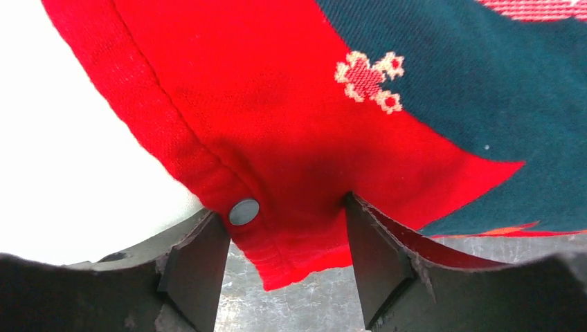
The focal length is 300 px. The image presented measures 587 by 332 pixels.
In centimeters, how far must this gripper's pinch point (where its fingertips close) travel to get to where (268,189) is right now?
2.6

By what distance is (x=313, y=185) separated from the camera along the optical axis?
0.436 ft

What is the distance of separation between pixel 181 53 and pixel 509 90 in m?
0.131

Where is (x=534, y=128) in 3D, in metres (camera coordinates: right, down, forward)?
(0.112, -0.018, 0.136)

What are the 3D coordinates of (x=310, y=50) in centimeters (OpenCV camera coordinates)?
(0.6, -3.9, 9.9)

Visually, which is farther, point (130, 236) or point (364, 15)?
point (130, 236)

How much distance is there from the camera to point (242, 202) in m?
0.122

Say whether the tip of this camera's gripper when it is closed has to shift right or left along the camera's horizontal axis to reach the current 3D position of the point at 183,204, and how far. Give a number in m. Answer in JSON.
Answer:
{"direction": "left", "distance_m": 0.042}

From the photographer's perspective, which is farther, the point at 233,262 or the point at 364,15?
the point at 233,262

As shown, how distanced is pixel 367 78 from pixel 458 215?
0.106m

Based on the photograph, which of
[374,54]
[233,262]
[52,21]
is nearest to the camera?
[52,21]

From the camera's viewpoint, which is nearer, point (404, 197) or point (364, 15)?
point (364, 15)

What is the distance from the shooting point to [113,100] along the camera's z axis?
9.4cm

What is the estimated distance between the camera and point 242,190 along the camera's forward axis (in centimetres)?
12.1

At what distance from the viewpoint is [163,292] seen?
0.067m

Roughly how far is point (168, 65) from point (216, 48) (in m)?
0.016

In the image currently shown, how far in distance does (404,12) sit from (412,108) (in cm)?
3.7

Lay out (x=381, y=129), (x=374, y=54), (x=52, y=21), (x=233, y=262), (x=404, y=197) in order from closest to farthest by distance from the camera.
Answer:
(x=52, y=21) < (x=374, y=54) < (x=381, y=129) < (x=404, y=197) < (x=233, y=262)

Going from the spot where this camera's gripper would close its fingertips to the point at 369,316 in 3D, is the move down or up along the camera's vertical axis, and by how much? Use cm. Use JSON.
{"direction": "down", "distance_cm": 3.4}

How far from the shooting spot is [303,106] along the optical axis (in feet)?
0.360

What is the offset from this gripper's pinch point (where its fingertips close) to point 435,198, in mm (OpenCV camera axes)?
(76, 0, 5)

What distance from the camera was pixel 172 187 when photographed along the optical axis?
115 millimetres

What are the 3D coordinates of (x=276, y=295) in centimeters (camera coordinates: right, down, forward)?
(-1.5, 12.2, 28.2)

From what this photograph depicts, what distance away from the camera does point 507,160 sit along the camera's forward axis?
14.6cm

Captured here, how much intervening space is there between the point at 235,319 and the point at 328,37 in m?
0.260

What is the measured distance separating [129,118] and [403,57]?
0.316 ft

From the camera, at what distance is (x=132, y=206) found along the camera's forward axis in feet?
0.398
